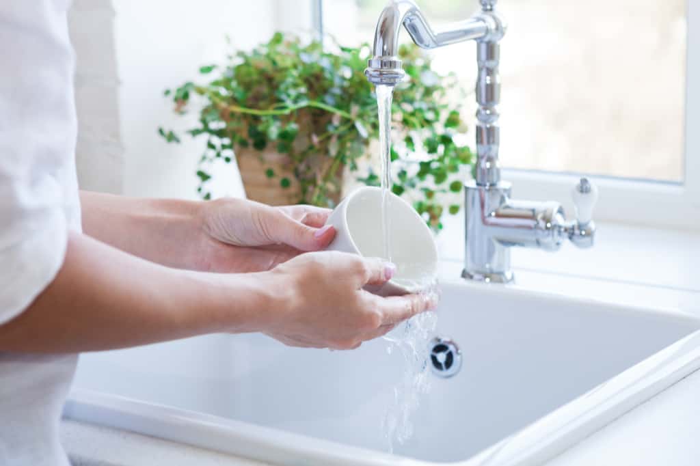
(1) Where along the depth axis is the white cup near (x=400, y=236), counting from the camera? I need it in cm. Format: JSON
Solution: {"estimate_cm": 135.6}
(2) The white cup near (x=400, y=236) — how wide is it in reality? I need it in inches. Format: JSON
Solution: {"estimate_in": 4.2}
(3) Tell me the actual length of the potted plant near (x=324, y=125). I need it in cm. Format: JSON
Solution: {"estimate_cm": 34.3}
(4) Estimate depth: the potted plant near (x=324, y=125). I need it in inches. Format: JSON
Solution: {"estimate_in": 67.0}
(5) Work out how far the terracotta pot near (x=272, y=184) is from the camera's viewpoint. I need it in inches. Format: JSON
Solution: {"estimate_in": 67.7}
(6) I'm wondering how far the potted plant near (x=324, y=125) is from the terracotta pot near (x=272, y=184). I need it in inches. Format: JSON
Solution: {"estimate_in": 3.5}
